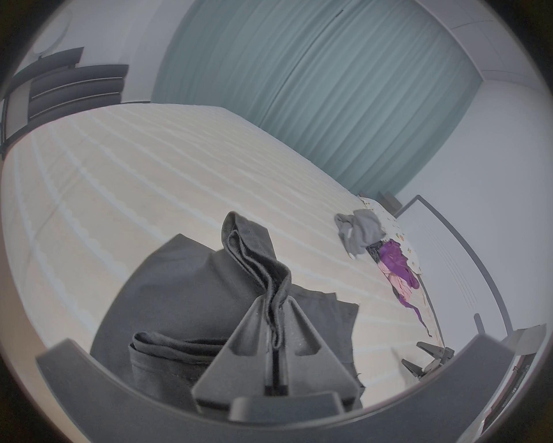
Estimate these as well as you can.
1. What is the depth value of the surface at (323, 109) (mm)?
1158
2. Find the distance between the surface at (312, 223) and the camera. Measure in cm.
45.8
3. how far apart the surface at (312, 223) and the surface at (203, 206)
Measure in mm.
314
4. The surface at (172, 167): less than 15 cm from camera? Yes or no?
No.
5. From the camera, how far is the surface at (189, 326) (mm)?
126
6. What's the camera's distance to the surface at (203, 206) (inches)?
10.8
